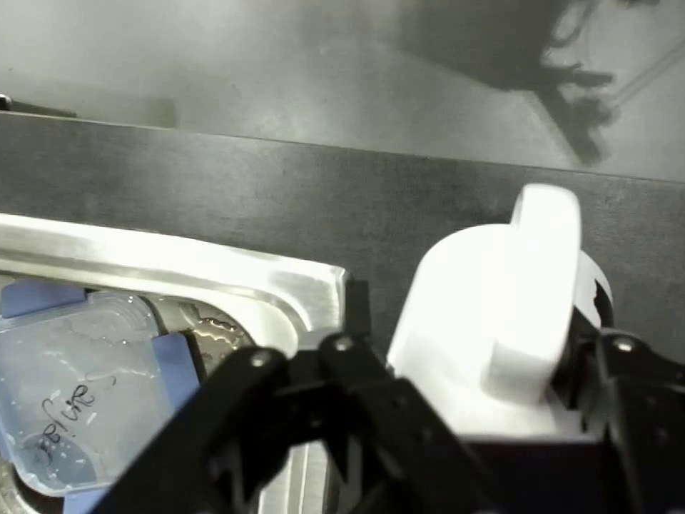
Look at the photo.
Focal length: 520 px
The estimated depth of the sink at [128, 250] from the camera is 11.6 in.
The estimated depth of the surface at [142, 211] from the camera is 11.6 in.
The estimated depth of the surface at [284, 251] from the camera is 11.1 in.
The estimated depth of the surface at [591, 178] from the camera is 9.9 in.
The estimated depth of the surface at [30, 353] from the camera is 17.9 in.
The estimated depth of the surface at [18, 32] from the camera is 47.3 in.
